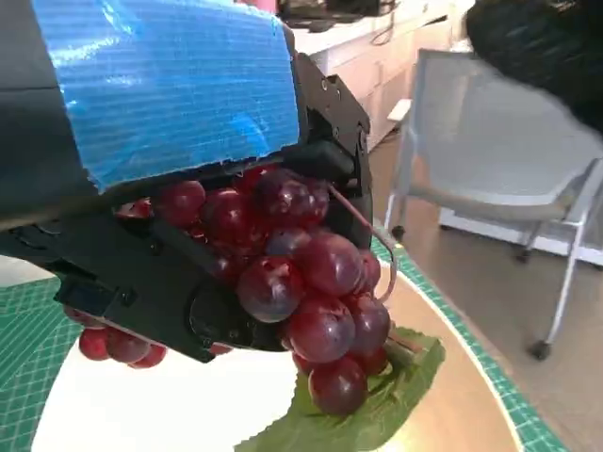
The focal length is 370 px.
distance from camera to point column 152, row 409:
24 centimeters
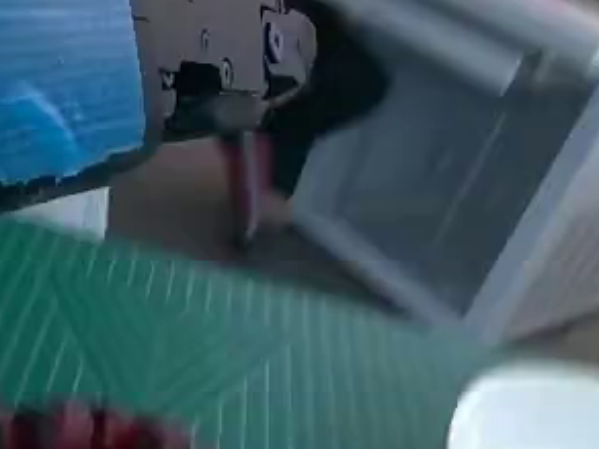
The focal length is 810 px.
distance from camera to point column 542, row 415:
32 centimeters
